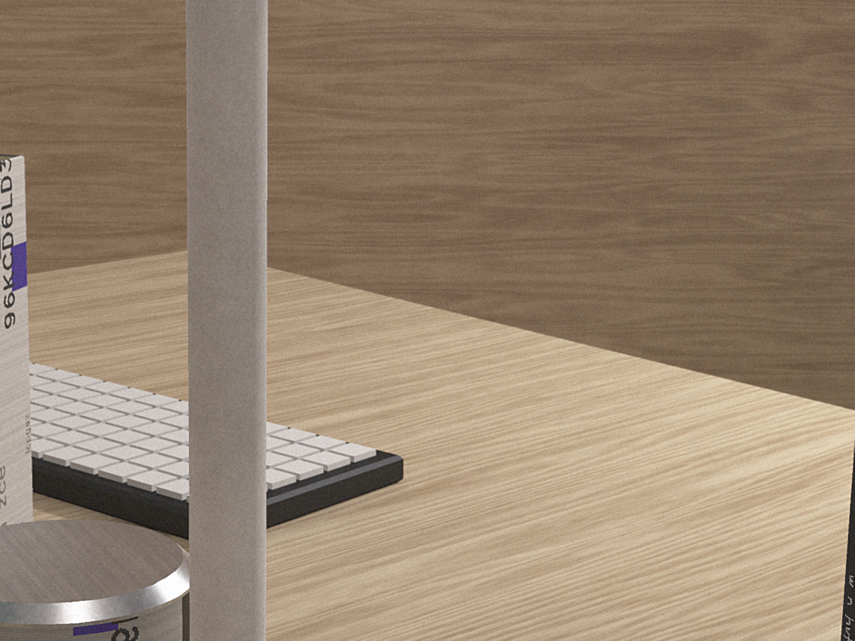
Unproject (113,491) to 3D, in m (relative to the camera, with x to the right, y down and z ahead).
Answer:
(-0.141, 0.077, 0.914)

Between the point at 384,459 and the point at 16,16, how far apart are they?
248.1cm

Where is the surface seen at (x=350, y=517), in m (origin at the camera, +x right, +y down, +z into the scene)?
(-0.035, 0.090, 0.925)

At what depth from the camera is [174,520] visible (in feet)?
2.920

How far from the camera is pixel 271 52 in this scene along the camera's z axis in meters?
3.362

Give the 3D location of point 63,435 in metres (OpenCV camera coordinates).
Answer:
(-0.176, 0.056, 0.984)

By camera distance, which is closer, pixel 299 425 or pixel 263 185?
pixel 263 185

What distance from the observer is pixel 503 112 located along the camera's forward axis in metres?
3.434

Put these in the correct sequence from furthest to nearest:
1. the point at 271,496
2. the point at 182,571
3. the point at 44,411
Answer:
1. the point at 44,411
2. the point at 271,496
3. the point at 182,571

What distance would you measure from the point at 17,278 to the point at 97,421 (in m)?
0.254

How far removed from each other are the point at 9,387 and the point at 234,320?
0.412m

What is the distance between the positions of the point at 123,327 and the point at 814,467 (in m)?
0.473

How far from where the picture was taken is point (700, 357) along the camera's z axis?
357.8 centimetres

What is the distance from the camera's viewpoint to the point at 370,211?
3.443 metres

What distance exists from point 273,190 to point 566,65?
53.7 cm

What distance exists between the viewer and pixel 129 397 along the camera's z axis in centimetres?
105.4

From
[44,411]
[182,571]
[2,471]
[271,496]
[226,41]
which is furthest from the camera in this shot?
[44,411]

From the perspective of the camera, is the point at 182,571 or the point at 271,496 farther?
the point at 271,496

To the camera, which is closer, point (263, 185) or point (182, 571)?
point (263, 185)

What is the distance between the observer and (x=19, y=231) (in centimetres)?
76.7

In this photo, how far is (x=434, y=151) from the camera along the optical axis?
3.434 meters

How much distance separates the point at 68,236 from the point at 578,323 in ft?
2.910

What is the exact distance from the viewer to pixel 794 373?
3.607m
